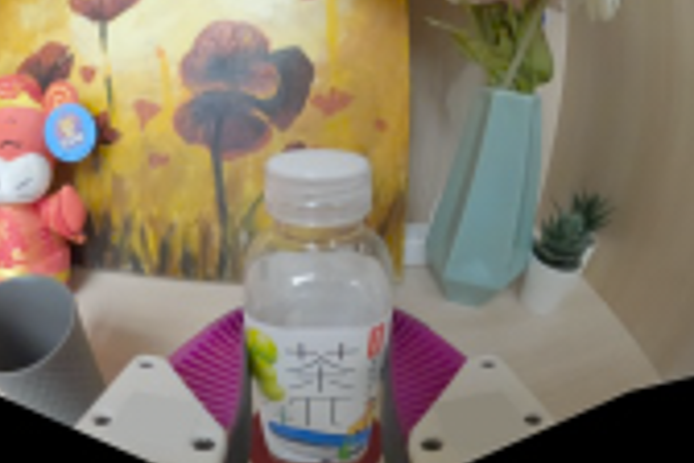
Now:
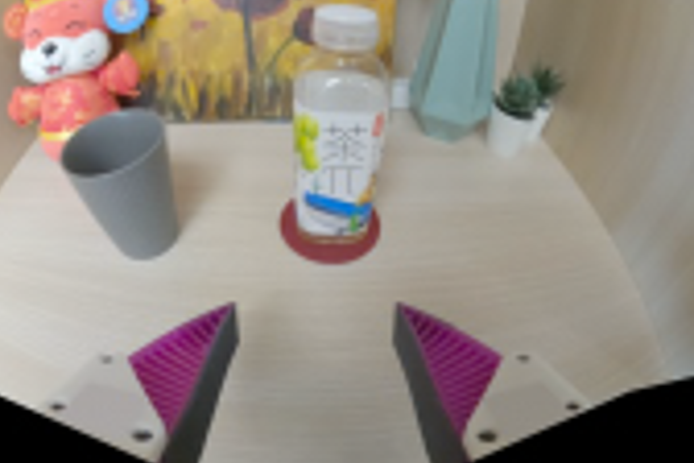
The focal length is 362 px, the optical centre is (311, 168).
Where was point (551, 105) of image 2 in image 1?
[597, 239]
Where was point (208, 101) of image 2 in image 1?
[171, 255]
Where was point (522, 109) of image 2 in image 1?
[568, 258]
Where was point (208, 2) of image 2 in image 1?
[170, 130]
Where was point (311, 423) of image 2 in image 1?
out of view
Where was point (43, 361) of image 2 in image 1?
out of view
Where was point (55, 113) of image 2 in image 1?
out of view
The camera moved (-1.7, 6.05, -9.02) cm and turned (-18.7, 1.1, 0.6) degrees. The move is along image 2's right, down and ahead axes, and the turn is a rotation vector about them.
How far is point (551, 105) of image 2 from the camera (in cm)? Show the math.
Same point in image 1: (597, 239)
Lens distortion: too large to triangulate
Depth: about 41.2 cm
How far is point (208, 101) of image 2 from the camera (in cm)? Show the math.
Same point in image 1: (171, 255)
Lens distortion: too large to triangulate
Depth: about 42.5 cm
